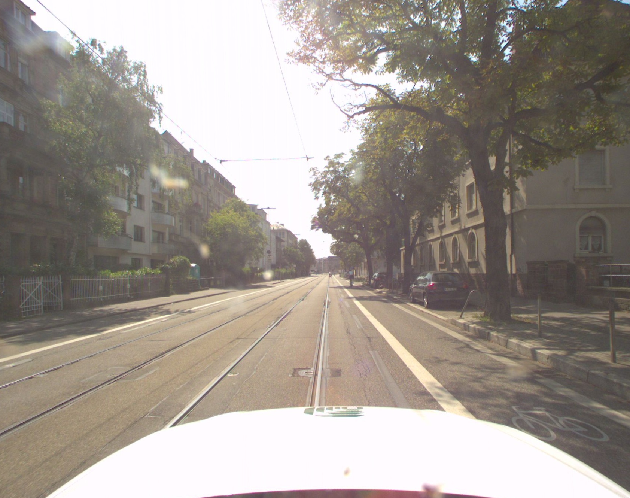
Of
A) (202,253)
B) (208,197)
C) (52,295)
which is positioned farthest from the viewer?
(208,197)

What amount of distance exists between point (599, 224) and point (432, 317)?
10123 mm

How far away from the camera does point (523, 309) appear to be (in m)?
11.9

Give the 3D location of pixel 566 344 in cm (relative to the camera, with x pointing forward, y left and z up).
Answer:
(653, -471, -177)

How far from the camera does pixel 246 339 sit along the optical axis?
27.8 feet

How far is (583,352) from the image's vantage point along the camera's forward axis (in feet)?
19.3

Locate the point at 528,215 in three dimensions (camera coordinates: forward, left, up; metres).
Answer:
(15.86, -9.52, 1.42)

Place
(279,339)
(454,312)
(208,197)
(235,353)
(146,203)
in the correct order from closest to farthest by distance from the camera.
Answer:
(235,353) → (279,339) → (454,312) → (146,203) → (208,197)

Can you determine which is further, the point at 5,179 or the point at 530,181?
the point at 5,179

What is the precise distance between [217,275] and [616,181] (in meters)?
37.9

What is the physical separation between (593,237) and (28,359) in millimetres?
20075

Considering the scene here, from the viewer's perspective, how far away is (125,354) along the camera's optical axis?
7042 millimetres

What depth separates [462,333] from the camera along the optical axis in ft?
29.2

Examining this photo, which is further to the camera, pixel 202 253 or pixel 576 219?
pixel 202 253

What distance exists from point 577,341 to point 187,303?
18.3 metres

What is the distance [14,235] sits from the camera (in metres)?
20.3

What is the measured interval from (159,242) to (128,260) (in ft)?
21.7

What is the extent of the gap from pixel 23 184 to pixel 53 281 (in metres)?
9.70

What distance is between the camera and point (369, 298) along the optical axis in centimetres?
2102

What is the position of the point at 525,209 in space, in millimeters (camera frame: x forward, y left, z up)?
(15986, -9421, 1718)

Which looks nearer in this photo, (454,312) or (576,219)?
(454,312)

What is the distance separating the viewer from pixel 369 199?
27.1 meters

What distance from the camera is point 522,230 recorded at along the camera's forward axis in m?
16.2
